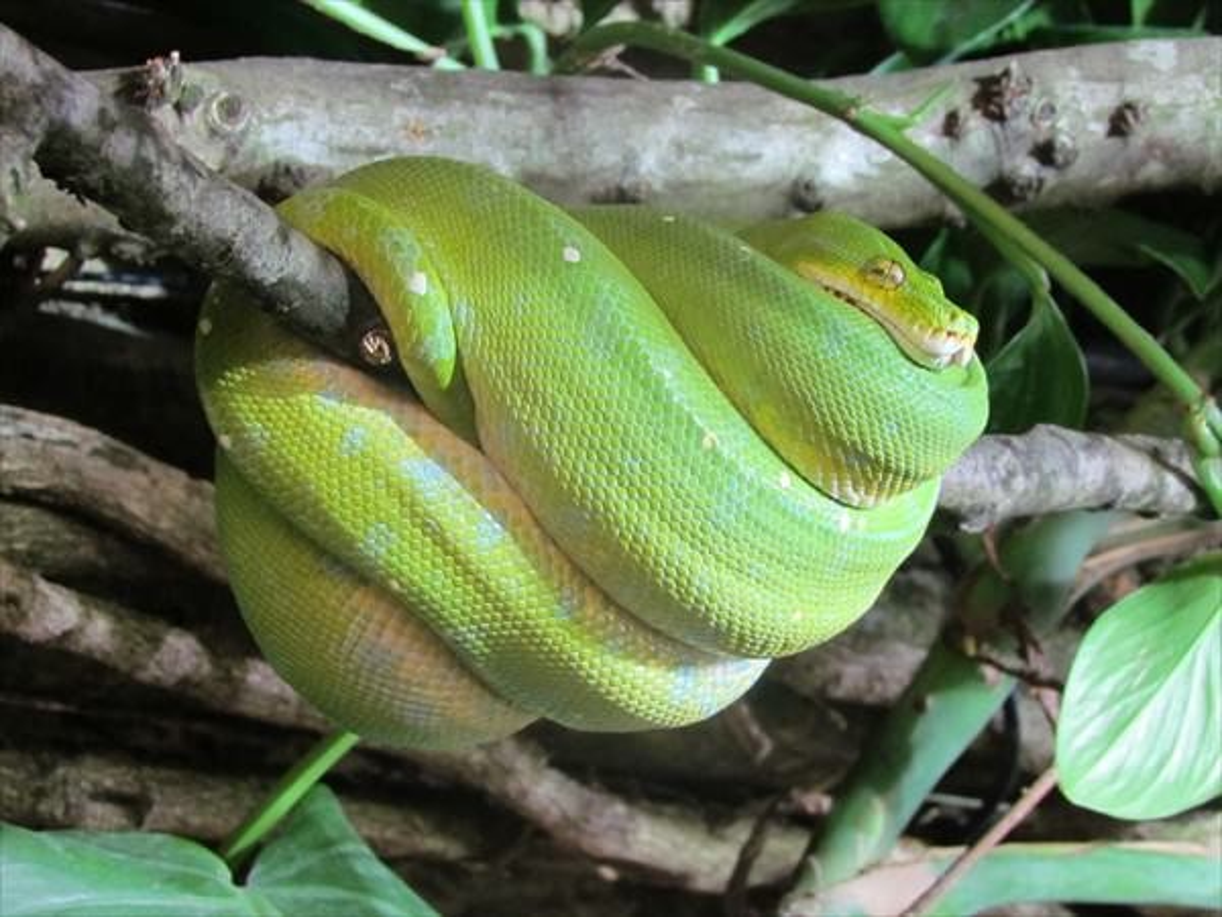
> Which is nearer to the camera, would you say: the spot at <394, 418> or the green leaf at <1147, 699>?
the spot at <394, 418>
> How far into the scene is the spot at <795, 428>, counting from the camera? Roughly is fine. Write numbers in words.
forty centimetres
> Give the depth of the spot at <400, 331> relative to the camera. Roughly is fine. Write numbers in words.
thirty-eight centimetres
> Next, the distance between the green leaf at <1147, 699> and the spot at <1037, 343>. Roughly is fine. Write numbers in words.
eleven centimetres
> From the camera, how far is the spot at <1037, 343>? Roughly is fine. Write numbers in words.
fifty-five centimetres
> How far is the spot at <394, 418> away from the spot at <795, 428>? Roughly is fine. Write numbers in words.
eight centimetres
